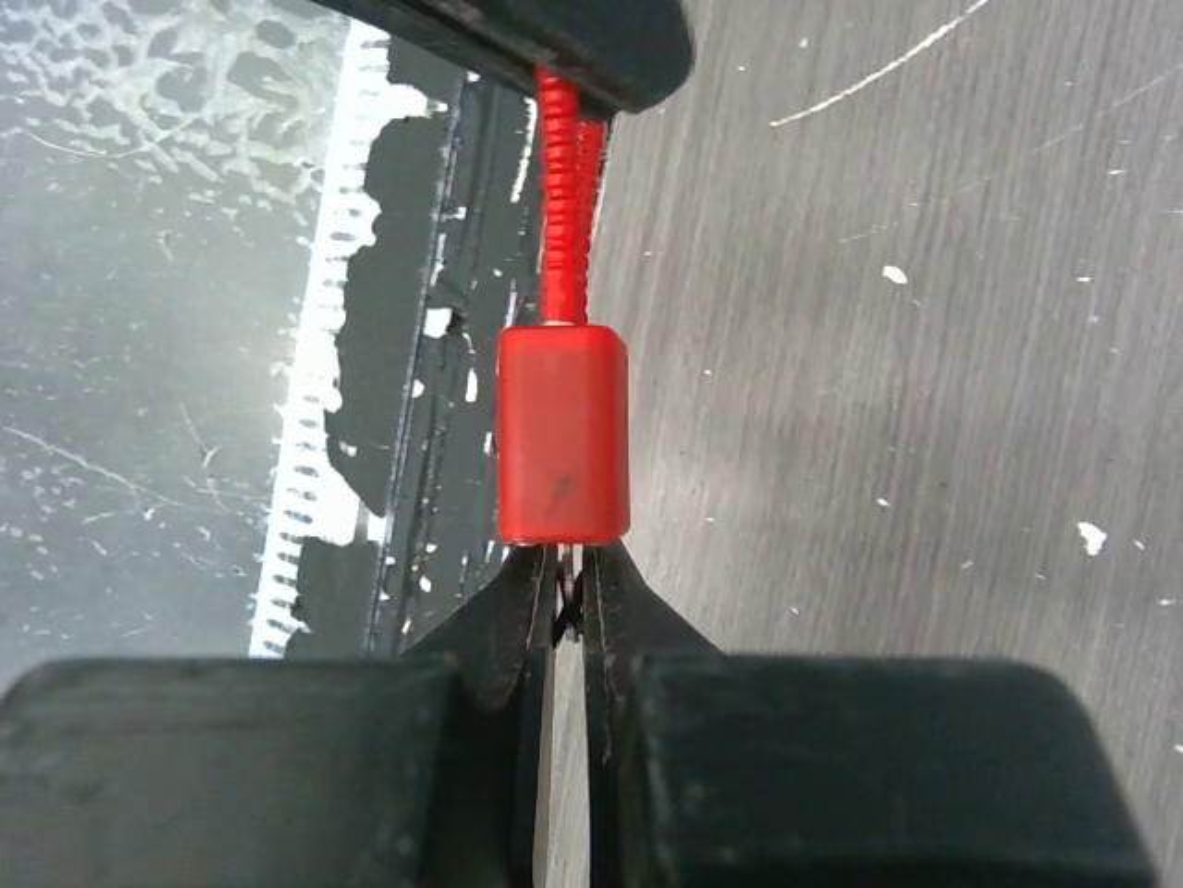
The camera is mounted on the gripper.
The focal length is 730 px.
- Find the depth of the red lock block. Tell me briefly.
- Close to 0.101 m.
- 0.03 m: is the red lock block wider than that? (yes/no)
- no
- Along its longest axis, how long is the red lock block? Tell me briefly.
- Estimated 0.030 m.
